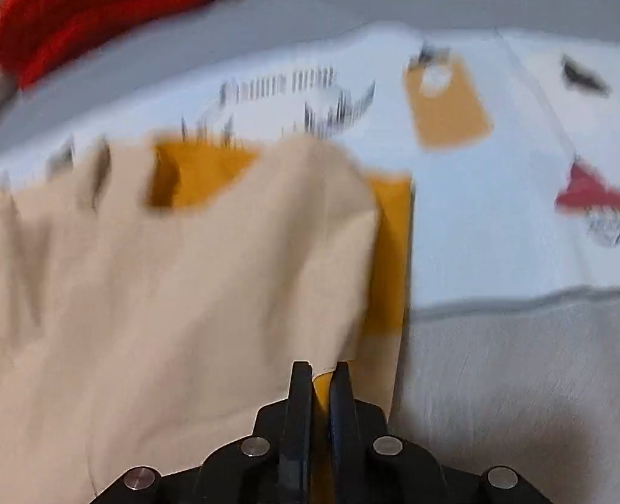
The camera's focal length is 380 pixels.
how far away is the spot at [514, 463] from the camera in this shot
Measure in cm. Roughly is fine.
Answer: 14 cm
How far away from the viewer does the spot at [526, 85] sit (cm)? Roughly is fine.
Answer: 28 cm
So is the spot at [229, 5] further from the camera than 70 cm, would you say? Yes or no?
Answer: No
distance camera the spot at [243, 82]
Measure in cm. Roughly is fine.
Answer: 37 cm
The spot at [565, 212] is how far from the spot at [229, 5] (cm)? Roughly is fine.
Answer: 60 cm
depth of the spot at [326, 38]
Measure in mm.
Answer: 383 mm
